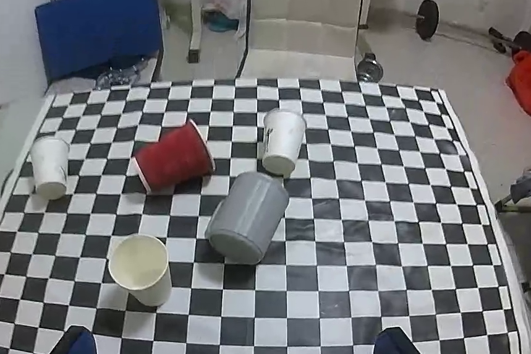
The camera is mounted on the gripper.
Which side of the frame, right or left, would you cut away to lose the grey mug at x=245, y=216 while keeping the white paper cup at x=141, y=270? Right.
Cutting a strip off one side of this photo to lose the grey mug at x=245, y=216 but keep the white paper cup at x=141, y=270, which side should I cut, left or right? Right.
If detections are sorted by top-left-origin y in descending order, which comes first, the white paper cup at x=141, y=270 or the grey mug at x=245, y=216? The white paper cup.
